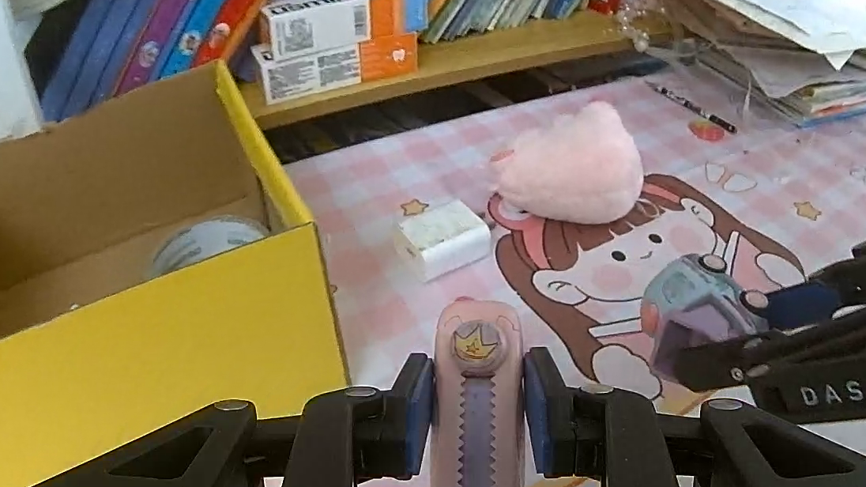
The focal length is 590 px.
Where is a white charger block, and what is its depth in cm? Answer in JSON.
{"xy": [444, 238], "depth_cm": 37.1}
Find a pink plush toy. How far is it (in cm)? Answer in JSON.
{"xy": [576, 171], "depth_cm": 38.9}
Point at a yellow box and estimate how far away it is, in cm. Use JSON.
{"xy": [28, 345], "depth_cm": 18.0}
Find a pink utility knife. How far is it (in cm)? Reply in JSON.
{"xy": [480, 431], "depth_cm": 12.9}
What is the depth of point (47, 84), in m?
0.404
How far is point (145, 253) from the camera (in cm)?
38.7
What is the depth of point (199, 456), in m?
0.074
